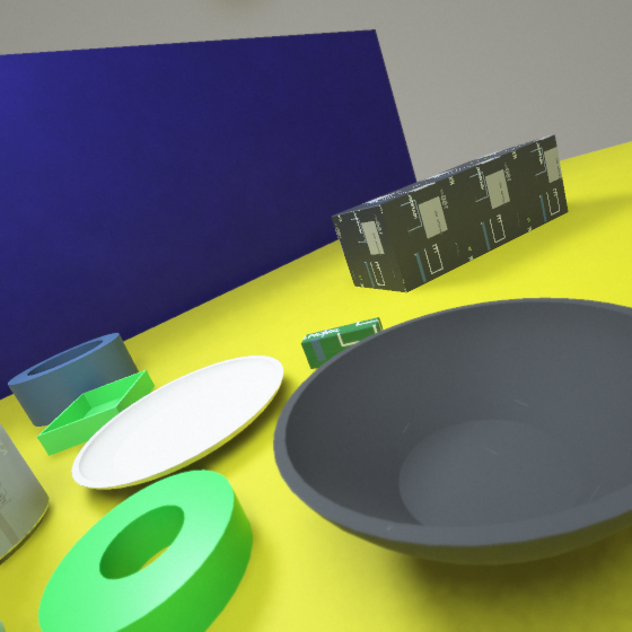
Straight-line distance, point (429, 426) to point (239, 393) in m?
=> 0.155
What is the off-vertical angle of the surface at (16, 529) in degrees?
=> 0
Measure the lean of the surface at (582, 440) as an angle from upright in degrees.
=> 45
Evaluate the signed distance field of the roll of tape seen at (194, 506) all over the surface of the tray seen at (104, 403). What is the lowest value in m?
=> 0.147
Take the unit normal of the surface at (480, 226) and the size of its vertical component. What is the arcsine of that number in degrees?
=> 0
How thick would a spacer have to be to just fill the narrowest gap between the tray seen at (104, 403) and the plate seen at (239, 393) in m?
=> 0.005
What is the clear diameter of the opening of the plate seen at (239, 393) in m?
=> 0.135
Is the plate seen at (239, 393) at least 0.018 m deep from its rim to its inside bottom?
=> no
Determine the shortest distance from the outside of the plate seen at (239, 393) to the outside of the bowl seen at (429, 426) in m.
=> 0.067
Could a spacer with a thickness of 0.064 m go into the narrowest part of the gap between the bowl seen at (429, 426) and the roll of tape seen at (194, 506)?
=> no
